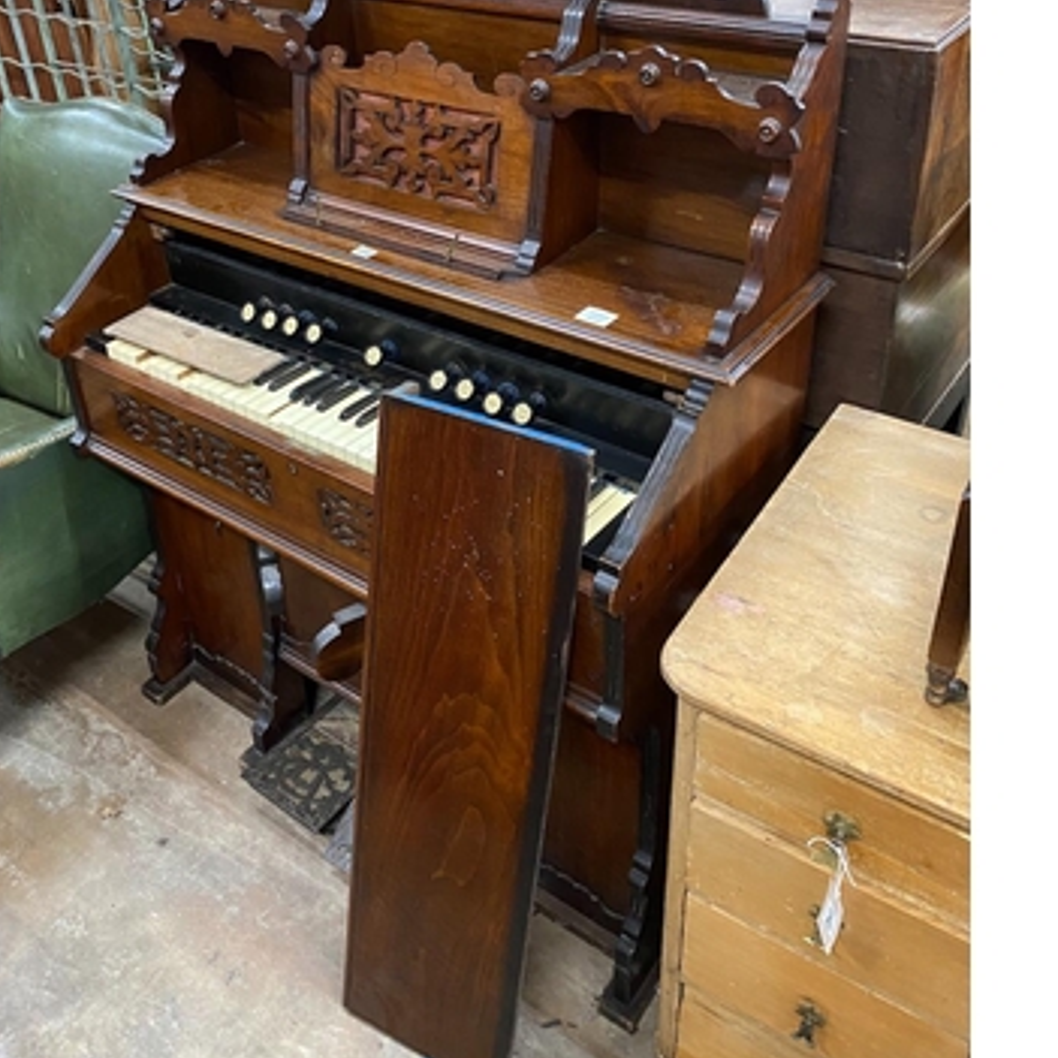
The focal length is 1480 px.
(1) What's the 3D distance the mahogany organ case at x=465, y=233 to the white price tag at x=833, y=896?
Solution: approx. 86 cm
(2) I'd like the distance from the camera to the white price tag at x=833, y=896.
Solution: approx. 155 cm
(3) How far off is the mahogany organ case at x=465, y=233 from whoever took this picture?
Solution: approx. 183 cm
